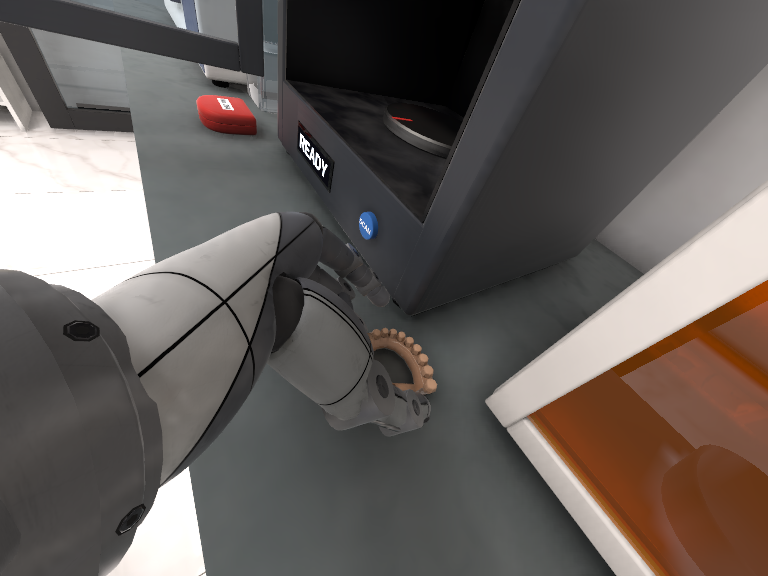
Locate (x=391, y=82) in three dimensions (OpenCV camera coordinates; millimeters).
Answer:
(11, -292, 398)

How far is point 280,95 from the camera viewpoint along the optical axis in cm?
35.2

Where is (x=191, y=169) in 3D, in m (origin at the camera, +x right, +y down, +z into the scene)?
(-0.216, -0.133, 0.315)

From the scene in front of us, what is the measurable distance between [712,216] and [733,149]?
8.2 centimetres

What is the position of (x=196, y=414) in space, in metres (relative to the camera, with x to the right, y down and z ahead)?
(-0.037, 0.025, 0.055)

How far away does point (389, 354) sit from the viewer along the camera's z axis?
0.220 m

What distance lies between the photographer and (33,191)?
1.341 metres

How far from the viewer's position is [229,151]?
0.363 meters

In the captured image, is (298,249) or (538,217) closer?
(298,249)

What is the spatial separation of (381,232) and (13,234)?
1.803 metres

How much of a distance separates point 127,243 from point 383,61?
148.9 centimetres

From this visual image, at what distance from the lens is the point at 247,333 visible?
0.066 m

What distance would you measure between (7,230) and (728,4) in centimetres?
202.9

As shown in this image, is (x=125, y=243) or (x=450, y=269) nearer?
(x=450, y=269)

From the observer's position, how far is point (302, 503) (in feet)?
0.478

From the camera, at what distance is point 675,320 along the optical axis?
0.102m

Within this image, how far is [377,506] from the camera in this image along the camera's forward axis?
15.3 centimetres

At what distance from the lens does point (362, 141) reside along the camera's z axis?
264 millimetres

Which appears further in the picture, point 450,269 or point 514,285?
point 514,285

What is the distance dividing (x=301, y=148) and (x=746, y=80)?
41.9 centimetres

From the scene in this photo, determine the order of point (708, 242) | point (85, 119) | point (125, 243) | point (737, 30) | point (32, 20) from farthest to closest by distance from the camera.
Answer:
point (85, 119) > point (125, 243) > point (32, 20) > point (737, 30) > point (708, 242)

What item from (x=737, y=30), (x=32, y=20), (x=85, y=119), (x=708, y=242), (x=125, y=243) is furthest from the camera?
(x=85, y=119)

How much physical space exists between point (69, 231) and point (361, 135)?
1.686 metres
